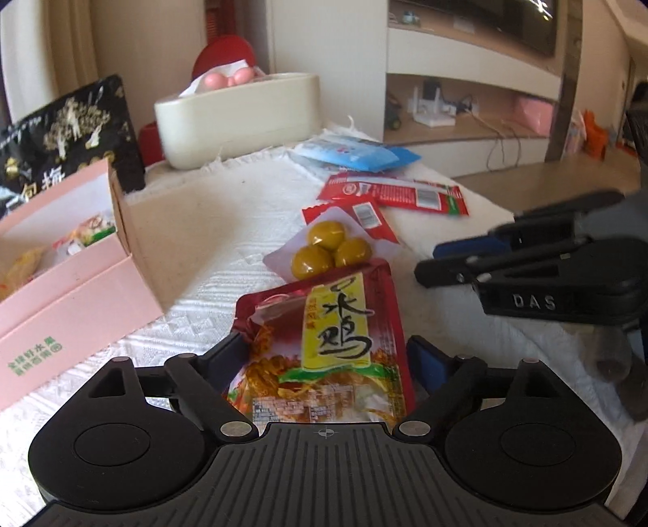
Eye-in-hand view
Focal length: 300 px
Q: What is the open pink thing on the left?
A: It is a box with some packets inside.
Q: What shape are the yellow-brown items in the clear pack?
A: They are round, like small eggs.
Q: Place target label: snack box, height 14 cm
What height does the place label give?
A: The label gives a height of 14 cm.
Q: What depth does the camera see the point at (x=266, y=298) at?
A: approx. 0.147 m
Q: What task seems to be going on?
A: The gripper seems to be picking up a snack packet from the table.
